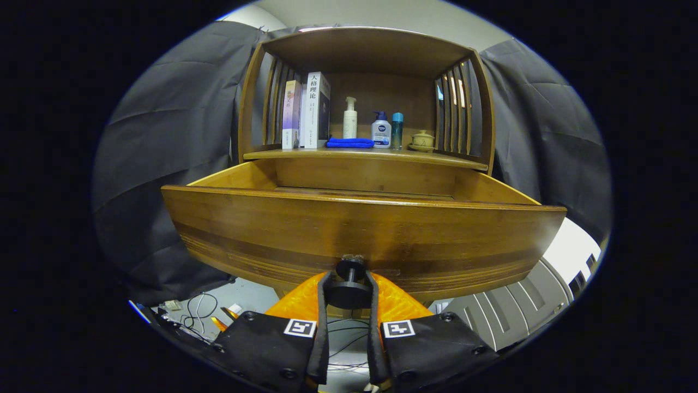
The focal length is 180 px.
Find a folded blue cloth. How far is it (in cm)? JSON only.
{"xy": [349, 143], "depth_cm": 48.1}
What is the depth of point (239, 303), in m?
0.682
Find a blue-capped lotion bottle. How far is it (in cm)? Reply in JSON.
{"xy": [381, 131], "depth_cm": 50.6}
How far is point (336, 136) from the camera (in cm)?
62.1
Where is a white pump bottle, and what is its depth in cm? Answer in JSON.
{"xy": [350, 118], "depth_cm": 50.3}
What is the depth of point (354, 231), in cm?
14.2
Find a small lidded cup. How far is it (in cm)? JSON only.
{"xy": [422, 141], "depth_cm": 51.8}
